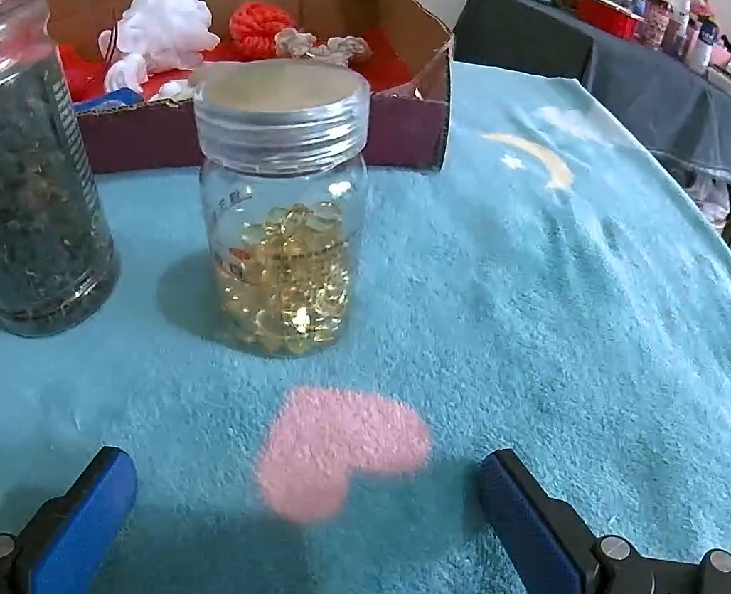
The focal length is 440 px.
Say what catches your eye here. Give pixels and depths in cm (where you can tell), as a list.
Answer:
- white mesh puff (166, 31)
- cardboard box (408, 28): 24.1 cm

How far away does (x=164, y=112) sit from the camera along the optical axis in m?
0.169

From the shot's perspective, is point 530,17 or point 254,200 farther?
point 530,17

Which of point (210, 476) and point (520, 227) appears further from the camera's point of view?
point (520, 227)

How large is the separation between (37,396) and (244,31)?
1.035 feet

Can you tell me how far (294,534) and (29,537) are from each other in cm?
6.3

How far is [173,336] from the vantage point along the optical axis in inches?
5.26

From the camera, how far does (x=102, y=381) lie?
118mm

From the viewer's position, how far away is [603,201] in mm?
228

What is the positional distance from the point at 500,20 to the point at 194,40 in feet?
2.904

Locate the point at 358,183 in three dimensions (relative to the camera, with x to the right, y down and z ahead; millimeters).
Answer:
(-1, -29, 111)

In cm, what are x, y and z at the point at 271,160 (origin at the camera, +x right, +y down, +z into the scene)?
(-1.9, -2.9, 8.9)

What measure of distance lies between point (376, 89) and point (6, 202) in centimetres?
25.0

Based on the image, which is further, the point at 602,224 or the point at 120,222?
the point at 602,224

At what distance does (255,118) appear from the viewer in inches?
3.21

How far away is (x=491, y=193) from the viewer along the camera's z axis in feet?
0.694

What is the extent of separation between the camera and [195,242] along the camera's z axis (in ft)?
0.545

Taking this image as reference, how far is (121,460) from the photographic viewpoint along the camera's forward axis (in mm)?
91
